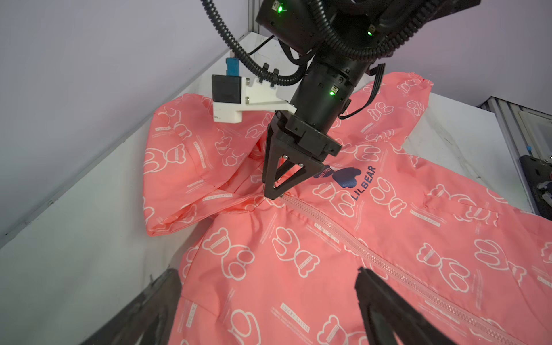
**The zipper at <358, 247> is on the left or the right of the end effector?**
right

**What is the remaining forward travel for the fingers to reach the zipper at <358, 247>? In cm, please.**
13.8

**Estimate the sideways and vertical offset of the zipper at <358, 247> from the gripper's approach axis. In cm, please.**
right 12.3 / down 13.1

